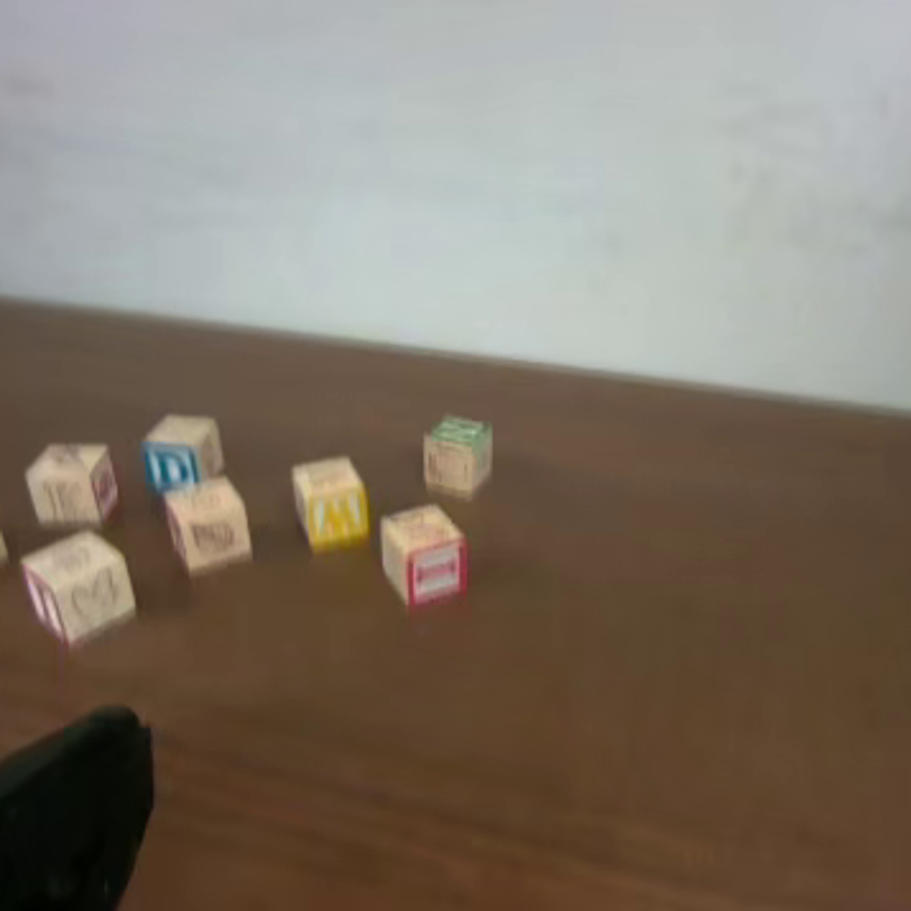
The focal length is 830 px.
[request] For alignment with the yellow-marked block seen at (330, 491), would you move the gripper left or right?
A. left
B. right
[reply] A
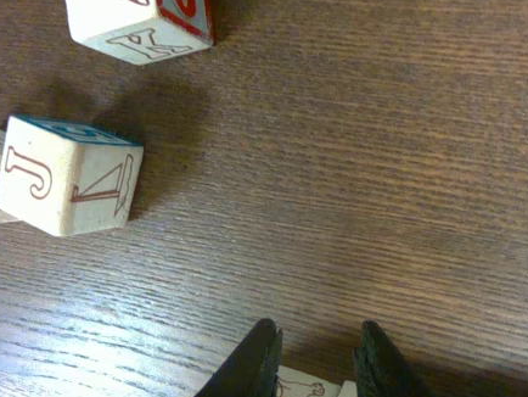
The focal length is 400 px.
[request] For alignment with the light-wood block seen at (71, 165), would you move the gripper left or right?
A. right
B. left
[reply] B
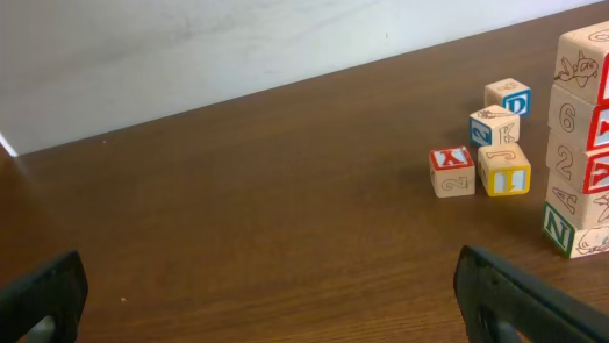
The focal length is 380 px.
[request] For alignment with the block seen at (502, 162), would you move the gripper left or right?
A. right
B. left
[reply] A
